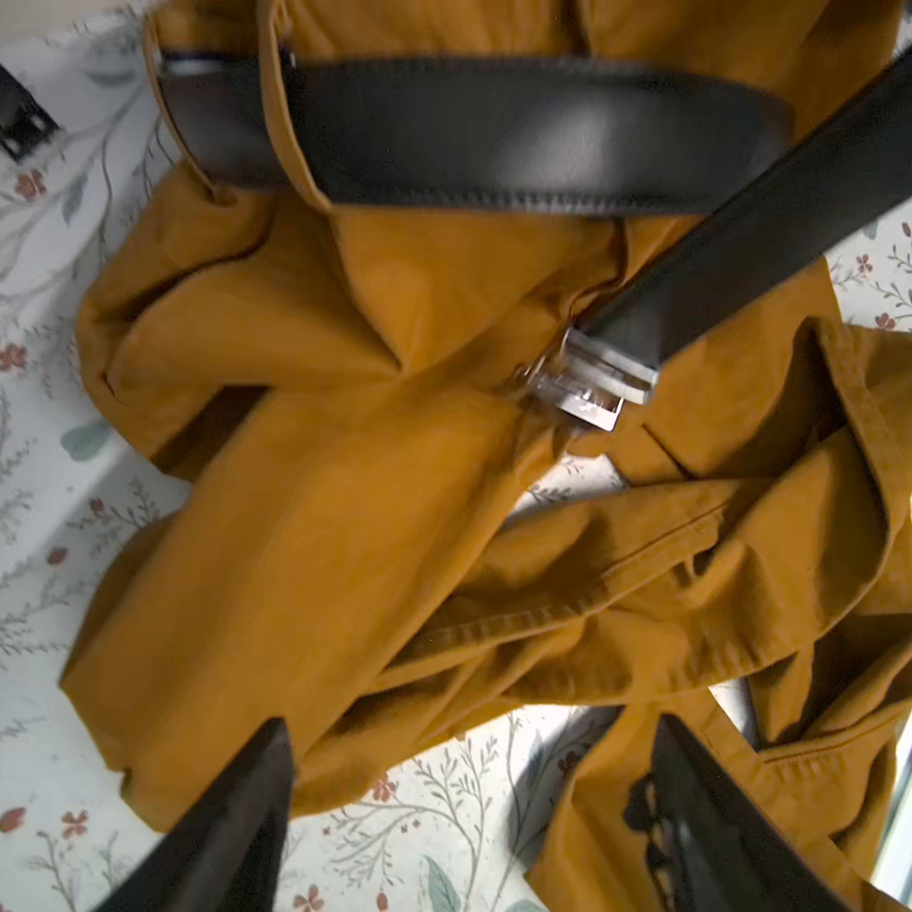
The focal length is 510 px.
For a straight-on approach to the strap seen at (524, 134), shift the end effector 1.4 centimetres right and 9.7 centimetres up.
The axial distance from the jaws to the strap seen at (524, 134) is 7.8 centimetres.
